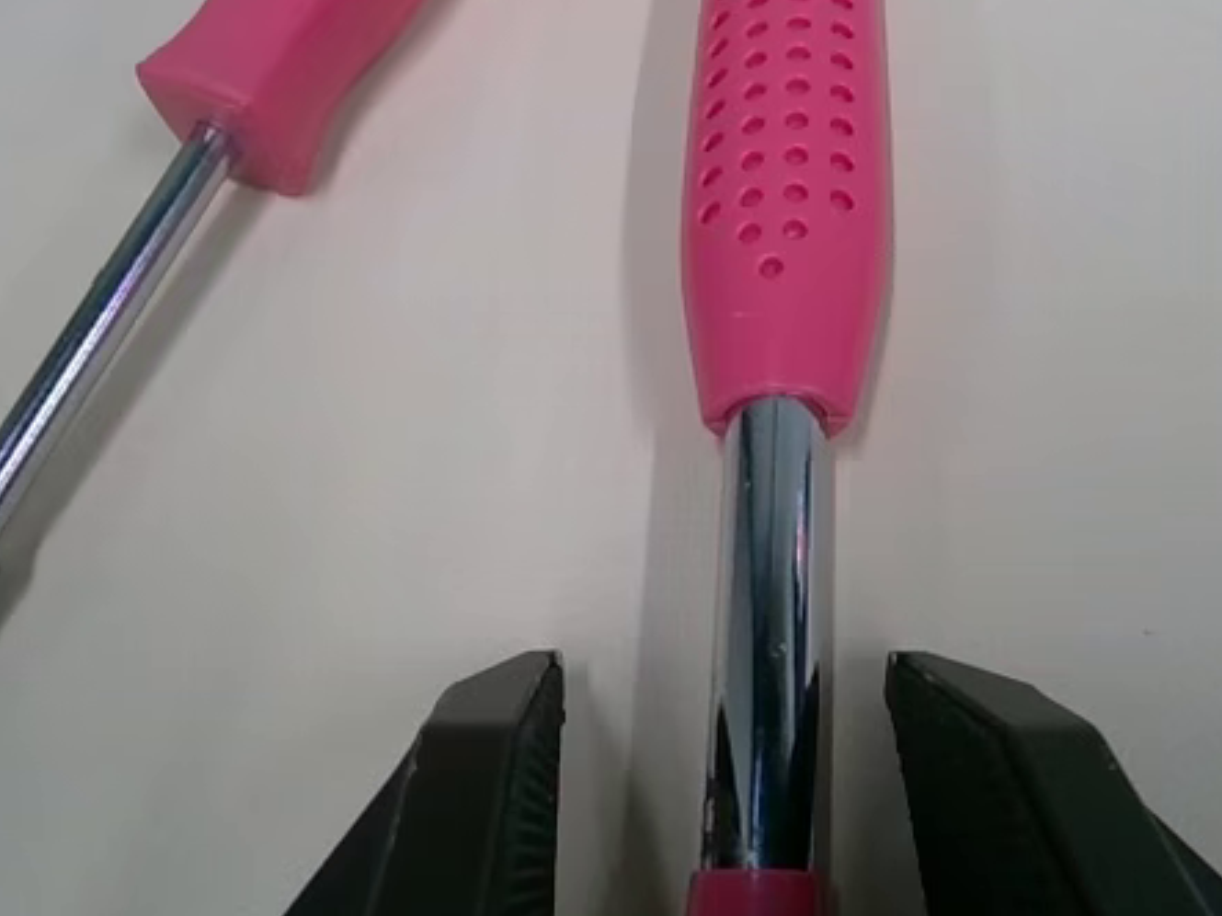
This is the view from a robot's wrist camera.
> The length of the bare chrome shaft at <770, 710> is what in m? Return JSON.
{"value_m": 0.041}
